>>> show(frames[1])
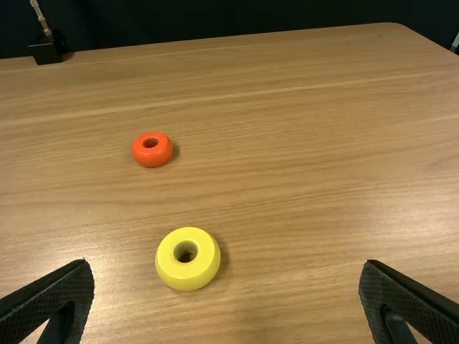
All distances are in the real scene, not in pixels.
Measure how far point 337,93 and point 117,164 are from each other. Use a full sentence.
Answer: In the real scene, point 337,93 and point 117,164 are separated by 0.311m, point to point.
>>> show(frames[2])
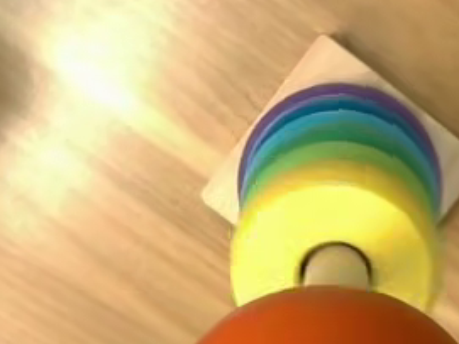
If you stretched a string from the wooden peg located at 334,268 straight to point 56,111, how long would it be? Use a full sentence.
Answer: A straight line from the wooden peg located at 334,268 to point 56,111 would be 0.193m long.
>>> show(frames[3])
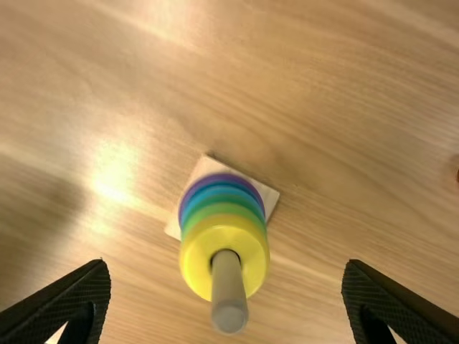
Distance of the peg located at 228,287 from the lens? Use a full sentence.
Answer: The range from the camera to the peg located at 228,287 is 0.115m.
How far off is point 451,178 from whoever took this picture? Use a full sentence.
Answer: The distance from the camera to point 451,178 is 0.288m.
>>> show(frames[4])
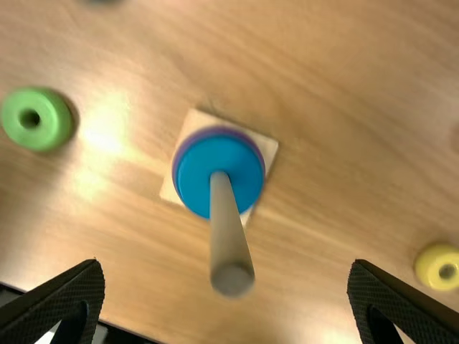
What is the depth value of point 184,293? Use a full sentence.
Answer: The range from the camera to point 184,293 is 0.294m.
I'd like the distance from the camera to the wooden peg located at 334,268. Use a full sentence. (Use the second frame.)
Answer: The camera sees the wooden peg located at 334,268 at a depth of 0.138m.
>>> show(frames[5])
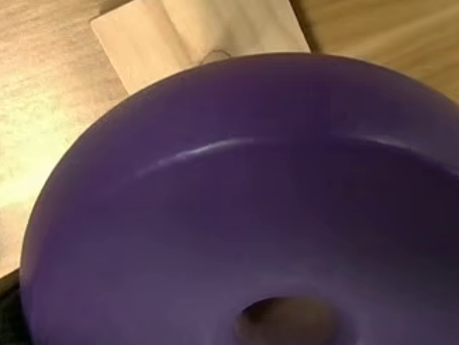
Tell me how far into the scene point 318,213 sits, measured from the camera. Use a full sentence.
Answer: From the viewpoint of this photo, point 318,213 is 0.069m away.
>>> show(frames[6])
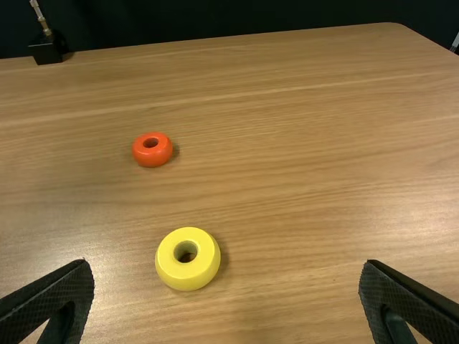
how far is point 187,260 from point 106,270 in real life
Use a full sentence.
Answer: The distance from point 106,270 to point 187,260 is 0.065m.
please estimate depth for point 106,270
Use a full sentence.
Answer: In this image, the depth of point 106,270 is roughly 0.220m.
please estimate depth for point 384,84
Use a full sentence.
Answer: Point 384,84 sits 0.409m from the camera.
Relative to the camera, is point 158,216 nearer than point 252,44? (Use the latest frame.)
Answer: yes
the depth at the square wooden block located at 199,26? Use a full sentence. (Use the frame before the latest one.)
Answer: The camera sees the square wooden block located at 199,26 at a depth of 0.244m.
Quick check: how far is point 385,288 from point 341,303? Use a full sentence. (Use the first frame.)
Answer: Going straight from point 385,288 to point 341,303 covers 0.135m.
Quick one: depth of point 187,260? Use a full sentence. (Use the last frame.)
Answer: Seen from the camera, point 187,260 lies at a depth of 0.217m.
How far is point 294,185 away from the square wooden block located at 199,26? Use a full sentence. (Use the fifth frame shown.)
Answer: The distance from point 294,185 to the square wooden block located at 199,26 is 0.191m.
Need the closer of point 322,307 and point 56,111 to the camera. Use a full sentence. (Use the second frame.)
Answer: Measured from the camera, the closer of point 322,307 and point 56,111 is point 322,307.
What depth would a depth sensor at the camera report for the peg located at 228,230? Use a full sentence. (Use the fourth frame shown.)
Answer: In camera coordinates, the peg located at 228,230 has a depth of 0.106m.
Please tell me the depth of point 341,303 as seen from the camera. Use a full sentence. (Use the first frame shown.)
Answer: From where the picture was taken, point 341,303 is about 0.194m away.
